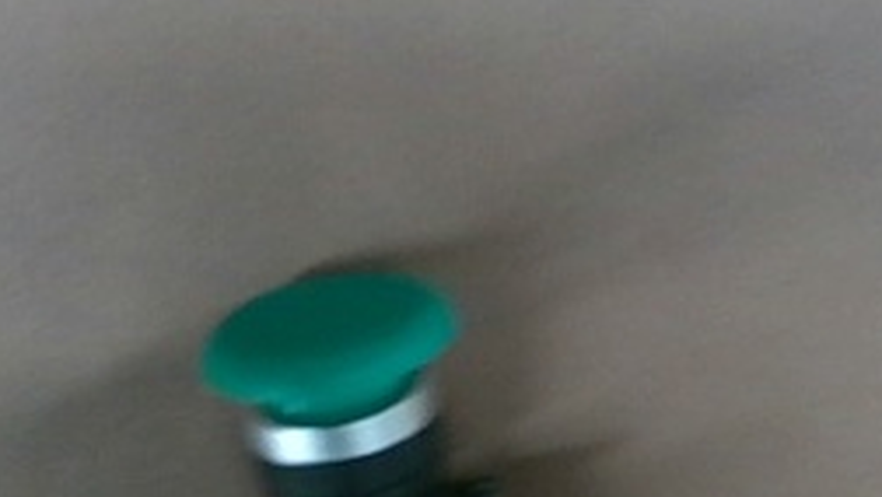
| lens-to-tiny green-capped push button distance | 209 mm |
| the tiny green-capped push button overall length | 38 mm |
